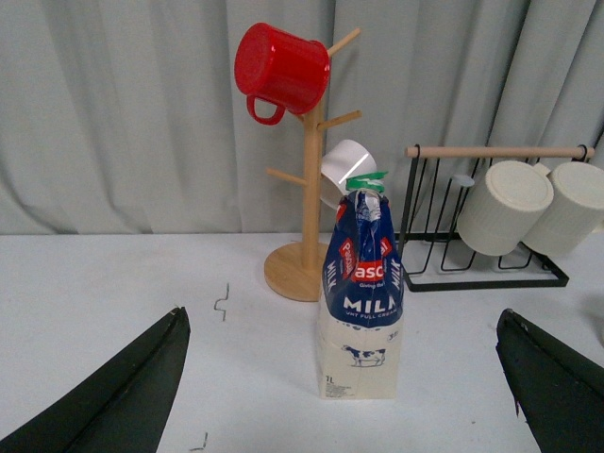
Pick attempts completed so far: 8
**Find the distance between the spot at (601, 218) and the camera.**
about 16.6 in

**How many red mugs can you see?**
There is one red mug.

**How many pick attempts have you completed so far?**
I have completed 8 pick attempts so far.

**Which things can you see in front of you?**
I can see a milk carton, a peg stand holding a red mug and a white mug, a black wire rack with a wooden bar, two off-white cups, a white surface and a grey curtain.

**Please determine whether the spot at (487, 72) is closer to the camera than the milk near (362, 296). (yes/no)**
no

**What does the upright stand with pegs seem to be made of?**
It seems to be made of light-coloured wood.

